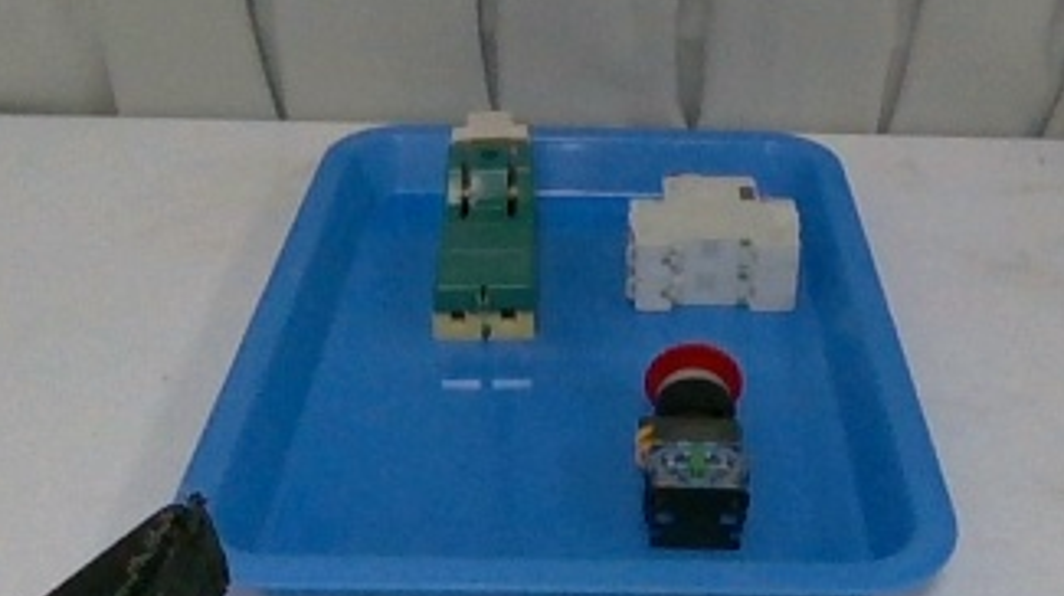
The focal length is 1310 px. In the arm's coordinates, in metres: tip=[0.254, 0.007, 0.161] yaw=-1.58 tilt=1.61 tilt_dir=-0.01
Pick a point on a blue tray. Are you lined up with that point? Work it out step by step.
Blue tray: pixel (374, 460)
Where the gripper would land if lowered vertically: below the image
Error right in the image ≈ -0.094 m
Error up in the image ≈ 0.325 m
Image right, in the arm's axes = (cos(yaw), sin(yaw)) = (cos(-1.58), sin(-1.58)) = (-0.009, -1.000)
Image up, in the arm's axes = (-sin(yaw), cos(yaw)) = (1.000, -0.009)
Move = error right × image right + error up × image up = -0.094 × (-0.009, -1.000) + 0.325 × (1.000, -0.009) = (0.326, 0.091) m
New position = tip + move = (0.254, 0.007) + (0.326, 0.091) = (0.580, 0.098) m
Length of the move = √(0.326² + 0.091²) = 0.338 m
Lined up (within 0.02 m)? 0.338 ≥ 0.02, so no
